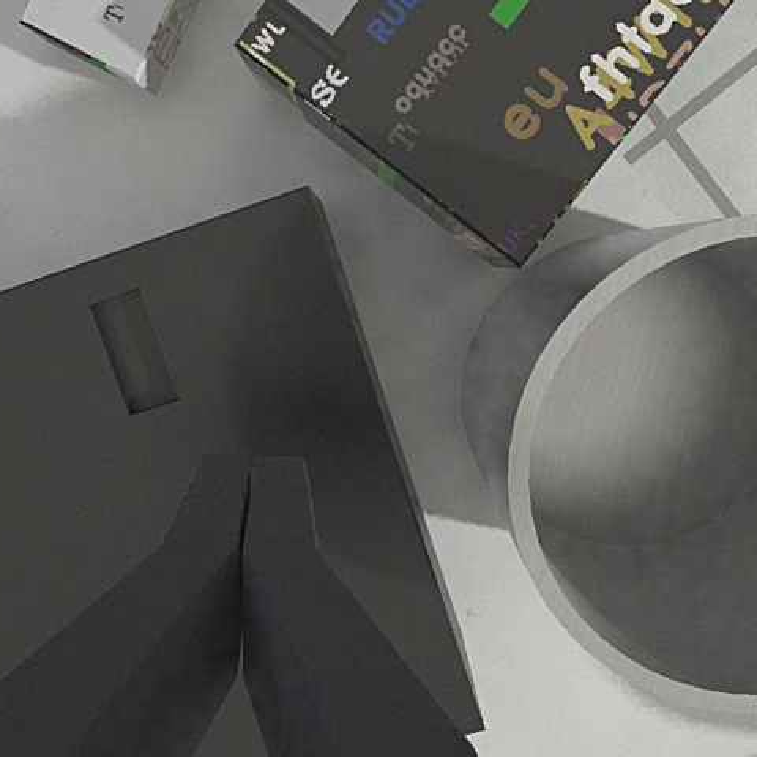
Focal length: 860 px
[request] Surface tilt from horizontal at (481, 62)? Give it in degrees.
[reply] 0°
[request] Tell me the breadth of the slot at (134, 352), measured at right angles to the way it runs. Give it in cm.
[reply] 1.0 centimetres
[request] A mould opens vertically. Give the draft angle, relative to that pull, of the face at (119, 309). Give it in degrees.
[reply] 90°
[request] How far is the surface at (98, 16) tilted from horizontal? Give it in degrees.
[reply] 0°
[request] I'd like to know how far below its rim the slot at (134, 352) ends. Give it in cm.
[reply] 0.4 centimetres
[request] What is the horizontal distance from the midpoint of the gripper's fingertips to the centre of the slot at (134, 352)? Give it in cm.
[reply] 3.4 centimetres
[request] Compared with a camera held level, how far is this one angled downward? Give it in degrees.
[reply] 82°
